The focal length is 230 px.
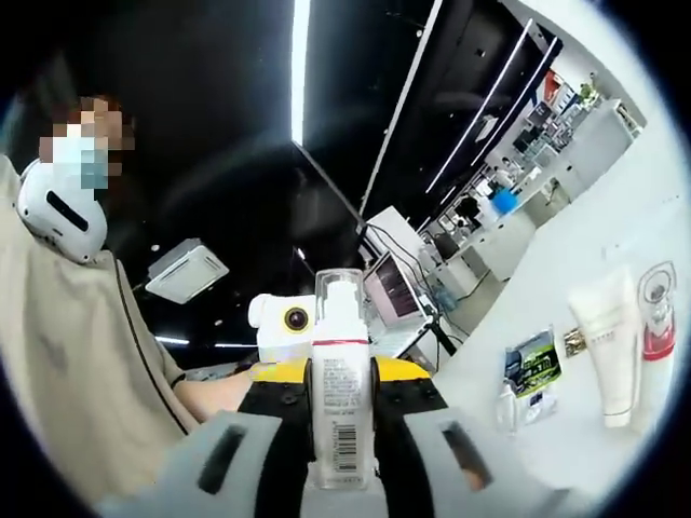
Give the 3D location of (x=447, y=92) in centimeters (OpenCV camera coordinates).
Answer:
(156.3, -250.2, 248.7)

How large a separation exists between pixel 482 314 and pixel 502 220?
111.1 centimetres

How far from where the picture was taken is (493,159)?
13.981 feet

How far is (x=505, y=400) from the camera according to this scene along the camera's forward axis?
0.22 metres

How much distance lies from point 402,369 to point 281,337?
13.3cm

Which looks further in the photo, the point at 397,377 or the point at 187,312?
the point at 187,312

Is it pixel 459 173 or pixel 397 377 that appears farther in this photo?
pixel 459 173

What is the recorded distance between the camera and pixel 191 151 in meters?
1.42

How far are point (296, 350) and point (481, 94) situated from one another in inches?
188.12

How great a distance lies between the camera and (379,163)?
3.20 meters

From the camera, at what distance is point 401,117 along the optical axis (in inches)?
102.41

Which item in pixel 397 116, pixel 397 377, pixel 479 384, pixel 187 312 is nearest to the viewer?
pixel 397 377

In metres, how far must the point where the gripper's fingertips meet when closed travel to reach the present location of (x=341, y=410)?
0.04

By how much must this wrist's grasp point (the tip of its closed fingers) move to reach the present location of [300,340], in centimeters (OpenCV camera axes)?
(-5.1, 2.1, 7.1)

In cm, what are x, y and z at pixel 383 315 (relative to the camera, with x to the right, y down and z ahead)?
(15.8, 23.0, 87.5)

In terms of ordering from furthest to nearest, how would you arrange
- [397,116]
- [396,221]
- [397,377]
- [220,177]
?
[396,221], [397,116], [220,177], [397,377]

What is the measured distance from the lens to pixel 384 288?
0.79m

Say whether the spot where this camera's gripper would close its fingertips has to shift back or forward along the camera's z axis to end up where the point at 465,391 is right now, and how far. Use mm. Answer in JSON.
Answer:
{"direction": "forward", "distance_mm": 231}

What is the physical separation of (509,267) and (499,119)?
13.149 feet

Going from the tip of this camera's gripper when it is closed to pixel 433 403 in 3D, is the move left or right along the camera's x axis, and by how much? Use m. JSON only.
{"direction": "right", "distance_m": 0.023}

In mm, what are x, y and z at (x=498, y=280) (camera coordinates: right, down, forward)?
(2099, 303, 2569)

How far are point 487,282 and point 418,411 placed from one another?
3.67 m

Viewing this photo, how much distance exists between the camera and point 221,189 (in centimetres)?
194.7

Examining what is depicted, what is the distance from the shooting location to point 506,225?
2.09 meters

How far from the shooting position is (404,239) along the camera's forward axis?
4223 mm

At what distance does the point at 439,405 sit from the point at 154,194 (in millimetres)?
2272

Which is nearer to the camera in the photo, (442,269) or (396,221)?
(442,269)
